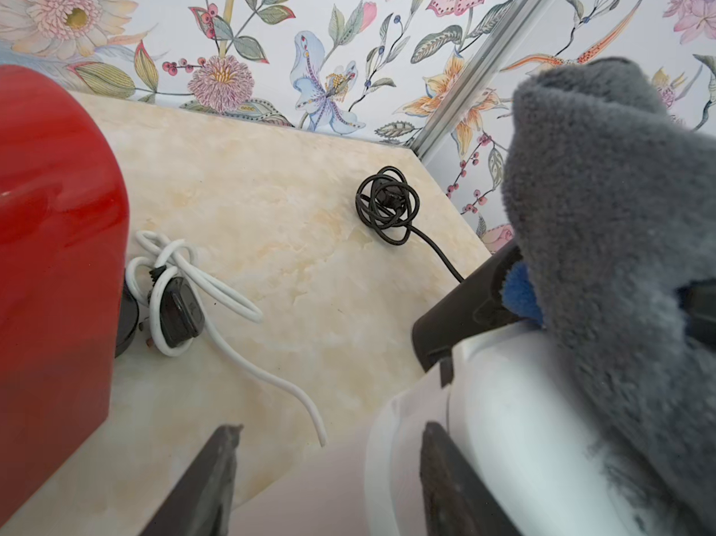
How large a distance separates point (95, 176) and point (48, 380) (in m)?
0.094

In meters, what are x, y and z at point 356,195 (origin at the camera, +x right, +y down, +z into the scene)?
(-0.004, -0.096, 0.528)

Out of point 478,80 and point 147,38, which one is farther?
point 478,80

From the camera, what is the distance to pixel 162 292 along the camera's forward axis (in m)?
0.273

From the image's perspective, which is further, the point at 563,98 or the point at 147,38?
the point at 147,38

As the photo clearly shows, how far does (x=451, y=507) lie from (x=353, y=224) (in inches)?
17.92

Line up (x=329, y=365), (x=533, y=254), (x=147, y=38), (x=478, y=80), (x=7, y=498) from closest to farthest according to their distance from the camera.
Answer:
(x=533, y=254) → (x=7, y=498) → (x=329, y=365) → (x=147, y=38) → (x=478, y=80)

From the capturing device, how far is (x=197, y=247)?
358mm

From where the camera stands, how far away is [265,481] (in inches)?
11.10

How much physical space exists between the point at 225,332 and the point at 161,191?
0.160 metres

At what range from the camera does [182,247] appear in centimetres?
31.5

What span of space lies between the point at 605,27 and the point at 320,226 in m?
0.552

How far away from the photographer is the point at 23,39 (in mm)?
356

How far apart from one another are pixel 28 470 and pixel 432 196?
641 mm

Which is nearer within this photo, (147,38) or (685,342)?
(685,342)

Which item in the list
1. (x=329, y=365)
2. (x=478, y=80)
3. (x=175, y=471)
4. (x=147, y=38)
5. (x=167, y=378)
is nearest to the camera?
(x=175, y=471)

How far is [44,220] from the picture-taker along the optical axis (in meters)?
0.116

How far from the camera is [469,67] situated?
73.8 cm

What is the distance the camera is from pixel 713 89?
533 mm

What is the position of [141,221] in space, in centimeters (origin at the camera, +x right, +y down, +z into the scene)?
(-20.3, -4.2, 34.4)

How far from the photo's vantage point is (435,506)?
0.293 ft

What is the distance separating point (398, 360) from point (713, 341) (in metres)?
0.352

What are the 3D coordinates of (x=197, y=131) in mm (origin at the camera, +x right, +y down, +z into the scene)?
(-204, -164, 463)
